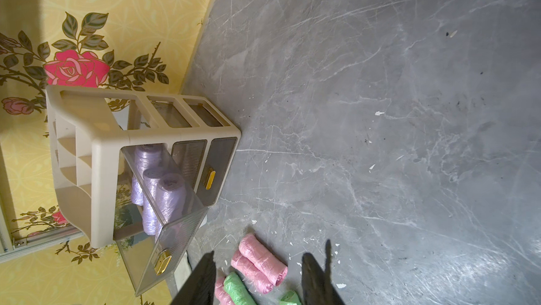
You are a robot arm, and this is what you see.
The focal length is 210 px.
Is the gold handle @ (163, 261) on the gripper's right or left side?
left
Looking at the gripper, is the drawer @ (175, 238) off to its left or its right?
left
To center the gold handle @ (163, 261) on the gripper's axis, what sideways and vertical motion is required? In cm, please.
left 12.5 and down 17.1
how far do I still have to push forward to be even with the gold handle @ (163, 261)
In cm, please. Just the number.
12.5
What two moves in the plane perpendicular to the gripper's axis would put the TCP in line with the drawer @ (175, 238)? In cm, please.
left 10.5 and down 13.7
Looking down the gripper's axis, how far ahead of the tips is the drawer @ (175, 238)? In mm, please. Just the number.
132
